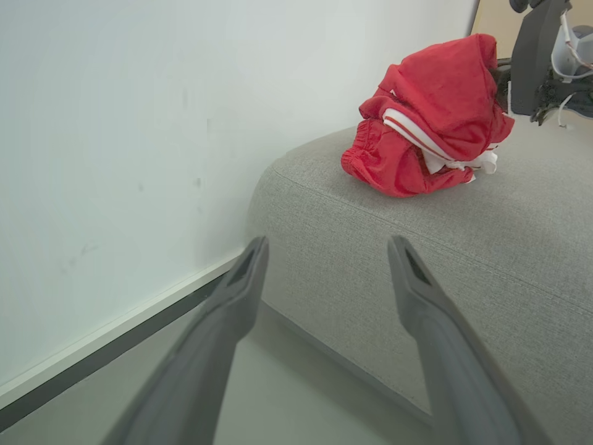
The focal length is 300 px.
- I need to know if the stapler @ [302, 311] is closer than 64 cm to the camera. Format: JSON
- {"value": null}
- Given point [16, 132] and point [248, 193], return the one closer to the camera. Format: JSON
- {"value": "point [16, 132]"}
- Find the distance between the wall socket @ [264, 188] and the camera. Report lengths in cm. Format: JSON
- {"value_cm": null}
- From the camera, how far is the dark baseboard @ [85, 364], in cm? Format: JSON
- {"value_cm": 47.0}
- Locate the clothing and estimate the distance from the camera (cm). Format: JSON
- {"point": [433, 135], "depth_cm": 29.6}
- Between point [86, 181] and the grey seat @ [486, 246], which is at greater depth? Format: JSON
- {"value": "point [86, 181]"}
